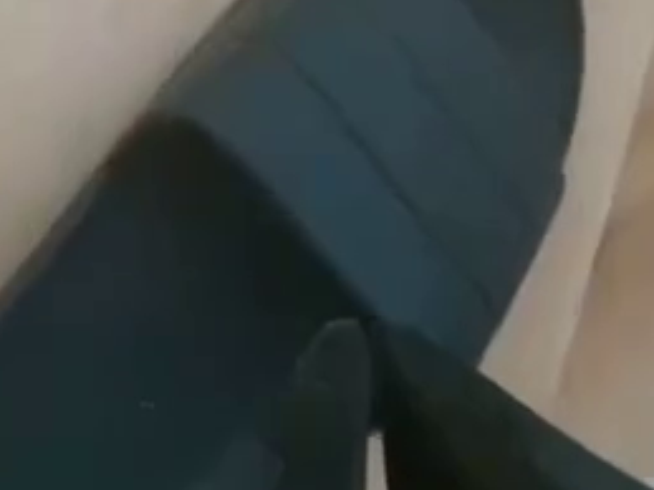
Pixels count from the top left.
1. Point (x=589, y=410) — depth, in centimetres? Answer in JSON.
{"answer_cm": 25.3}
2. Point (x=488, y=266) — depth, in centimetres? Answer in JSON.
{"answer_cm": 17.2}
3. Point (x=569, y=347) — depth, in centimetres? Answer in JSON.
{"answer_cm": 24.9}
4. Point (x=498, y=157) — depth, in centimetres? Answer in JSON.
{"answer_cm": 17.4}
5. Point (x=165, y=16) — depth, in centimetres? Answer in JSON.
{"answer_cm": 19.5}
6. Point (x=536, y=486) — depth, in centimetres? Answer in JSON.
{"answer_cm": 6.7}
